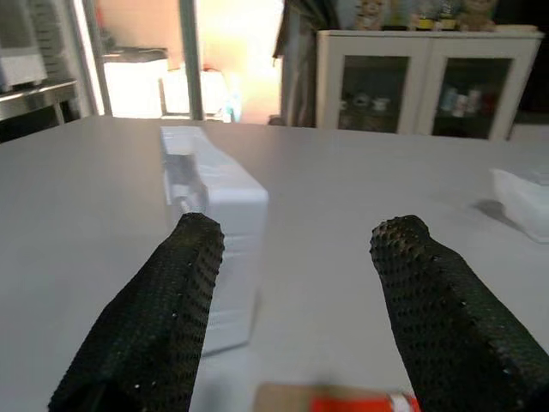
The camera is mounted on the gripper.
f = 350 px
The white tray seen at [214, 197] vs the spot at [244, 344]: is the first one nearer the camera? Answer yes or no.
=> yes
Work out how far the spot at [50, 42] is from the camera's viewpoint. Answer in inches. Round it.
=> Depth: 48 in.
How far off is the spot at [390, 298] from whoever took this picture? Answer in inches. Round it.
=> About 4 in from the camera.
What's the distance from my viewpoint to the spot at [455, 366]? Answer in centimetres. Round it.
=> About 6 cm.
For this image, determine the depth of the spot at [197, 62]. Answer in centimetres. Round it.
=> 159 cm or so.
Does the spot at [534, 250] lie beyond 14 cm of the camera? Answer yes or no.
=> yes
